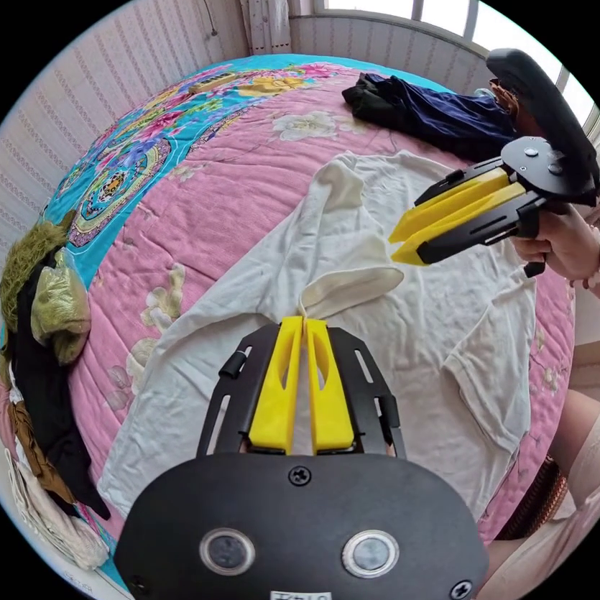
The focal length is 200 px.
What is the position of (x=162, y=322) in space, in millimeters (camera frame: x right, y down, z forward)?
(-194, 29, 245)

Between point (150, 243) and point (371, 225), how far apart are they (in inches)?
14.20

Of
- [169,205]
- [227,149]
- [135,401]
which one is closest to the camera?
[135,401]

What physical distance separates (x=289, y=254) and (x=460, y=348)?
0.862 feet

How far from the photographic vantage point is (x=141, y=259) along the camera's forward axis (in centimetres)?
28.2

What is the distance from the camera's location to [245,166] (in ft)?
1.050

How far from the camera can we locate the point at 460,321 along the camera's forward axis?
0.228 meters

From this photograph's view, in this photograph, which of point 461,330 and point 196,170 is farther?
point 196,170

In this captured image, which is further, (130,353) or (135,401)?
(130,353)

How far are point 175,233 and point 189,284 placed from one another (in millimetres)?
106

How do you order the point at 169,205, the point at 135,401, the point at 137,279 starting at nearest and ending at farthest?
the point at 135,401, the point at 137,279, the point at 169,205

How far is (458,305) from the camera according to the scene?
9.23 inches

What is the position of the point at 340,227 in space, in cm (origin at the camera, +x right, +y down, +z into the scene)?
(5.8, -10.6, 28.1)

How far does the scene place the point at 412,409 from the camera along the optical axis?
0.659 feet

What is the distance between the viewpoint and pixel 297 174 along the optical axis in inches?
11.88

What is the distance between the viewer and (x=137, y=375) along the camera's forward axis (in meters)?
0.221

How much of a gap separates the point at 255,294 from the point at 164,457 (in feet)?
0.862

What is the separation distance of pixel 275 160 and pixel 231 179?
0.085 meters

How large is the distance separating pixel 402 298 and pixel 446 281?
82mm

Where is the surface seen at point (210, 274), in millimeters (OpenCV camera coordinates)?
(-122, -35, 260)

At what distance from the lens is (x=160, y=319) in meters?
0.247

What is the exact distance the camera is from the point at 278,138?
0.339 m

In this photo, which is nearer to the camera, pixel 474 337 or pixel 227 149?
pixel 474 337
